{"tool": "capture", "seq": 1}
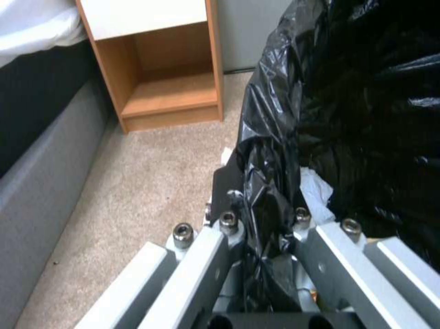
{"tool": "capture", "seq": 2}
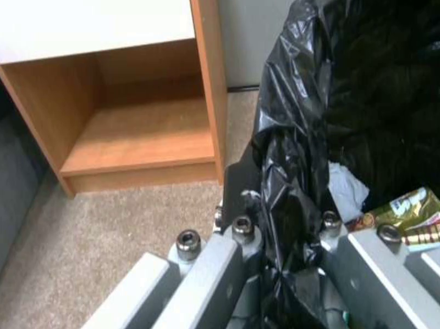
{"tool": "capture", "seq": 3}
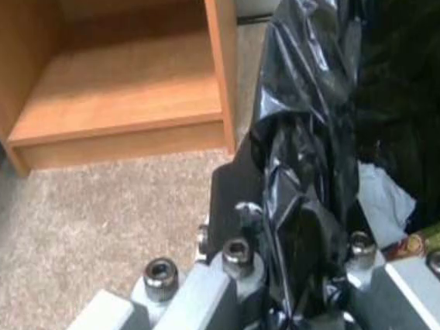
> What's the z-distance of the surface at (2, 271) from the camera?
56.0 cm
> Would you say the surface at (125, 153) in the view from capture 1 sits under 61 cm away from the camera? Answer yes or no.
No
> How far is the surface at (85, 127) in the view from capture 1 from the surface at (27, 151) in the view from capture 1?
22.2 cm
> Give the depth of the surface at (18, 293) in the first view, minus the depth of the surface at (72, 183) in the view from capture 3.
-16.4 cm
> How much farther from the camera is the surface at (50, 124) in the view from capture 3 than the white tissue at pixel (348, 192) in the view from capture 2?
32.9 cm
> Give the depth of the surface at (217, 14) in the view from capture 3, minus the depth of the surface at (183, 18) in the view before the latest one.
6.7 cm
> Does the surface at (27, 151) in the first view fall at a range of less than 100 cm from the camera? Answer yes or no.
Yes
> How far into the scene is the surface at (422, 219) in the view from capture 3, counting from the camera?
31.3 cm
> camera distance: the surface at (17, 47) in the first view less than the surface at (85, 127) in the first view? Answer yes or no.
Yes
